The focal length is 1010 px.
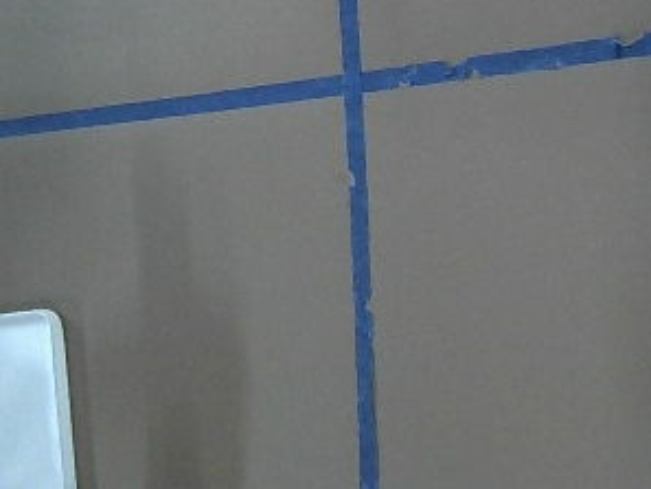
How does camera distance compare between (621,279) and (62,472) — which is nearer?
(621,279)

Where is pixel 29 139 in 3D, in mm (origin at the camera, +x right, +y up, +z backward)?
(-162, 59, -584)

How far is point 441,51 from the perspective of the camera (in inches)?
17.66

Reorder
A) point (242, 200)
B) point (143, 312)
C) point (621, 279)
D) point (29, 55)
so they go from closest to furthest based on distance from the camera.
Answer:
point (621, 279)
point (242, 200)
point (143, 312)
point (29, 55)

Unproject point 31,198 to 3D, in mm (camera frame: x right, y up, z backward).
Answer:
(-160, 26, -584)

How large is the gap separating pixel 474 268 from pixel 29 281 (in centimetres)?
26.7

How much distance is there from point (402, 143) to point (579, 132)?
85 millimetres

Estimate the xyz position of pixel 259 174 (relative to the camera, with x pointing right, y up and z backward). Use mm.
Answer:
(-32, 35, -503)

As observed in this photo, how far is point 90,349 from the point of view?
56.3cm

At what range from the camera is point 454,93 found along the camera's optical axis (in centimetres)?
44.6

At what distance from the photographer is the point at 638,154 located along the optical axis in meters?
0.402

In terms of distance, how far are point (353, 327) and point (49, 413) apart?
0.194m

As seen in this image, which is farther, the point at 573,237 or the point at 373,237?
the point at 373,237

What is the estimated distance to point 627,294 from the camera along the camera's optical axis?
40.7 centimetres

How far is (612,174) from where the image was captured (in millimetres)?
409

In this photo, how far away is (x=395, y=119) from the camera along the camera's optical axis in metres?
0.462

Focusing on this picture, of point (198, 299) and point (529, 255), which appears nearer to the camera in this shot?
point (529, 255)

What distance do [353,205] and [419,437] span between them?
0.109m

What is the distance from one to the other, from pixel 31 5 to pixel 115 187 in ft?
0.393

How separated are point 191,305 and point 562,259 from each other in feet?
0.648

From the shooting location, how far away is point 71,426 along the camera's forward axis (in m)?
0.571

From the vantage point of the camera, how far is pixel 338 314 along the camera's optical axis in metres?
0.481

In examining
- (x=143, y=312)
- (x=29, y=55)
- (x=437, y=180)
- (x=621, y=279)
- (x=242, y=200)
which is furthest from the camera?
(x=29, y=55)
